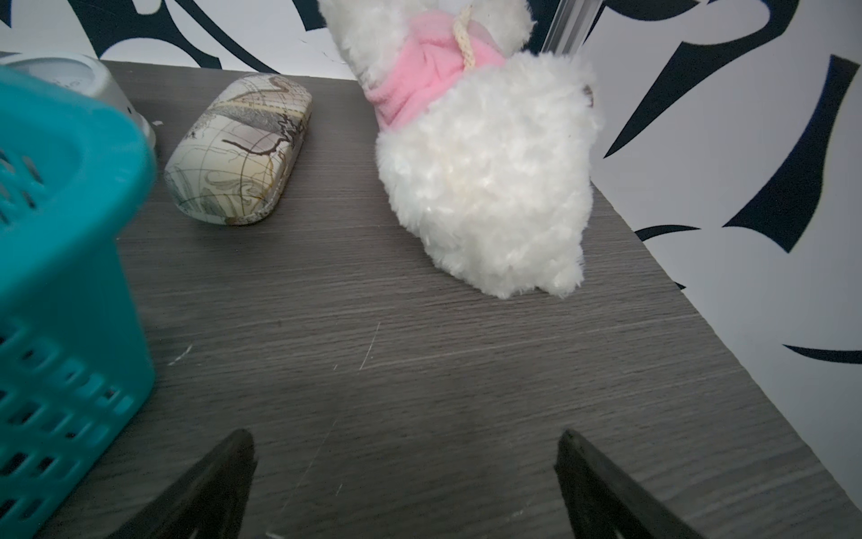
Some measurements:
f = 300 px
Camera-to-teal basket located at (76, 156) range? 7.6 cm
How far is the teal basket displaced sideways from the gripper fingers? 8.6 cm left
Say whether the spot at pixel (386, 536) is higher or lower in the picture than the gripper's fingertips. lower
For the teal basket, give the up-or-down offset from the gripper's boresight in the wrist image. 7.8 cm up
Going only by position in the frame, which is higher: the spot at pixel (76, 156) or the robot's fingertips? the spot at pixel (76, 156)
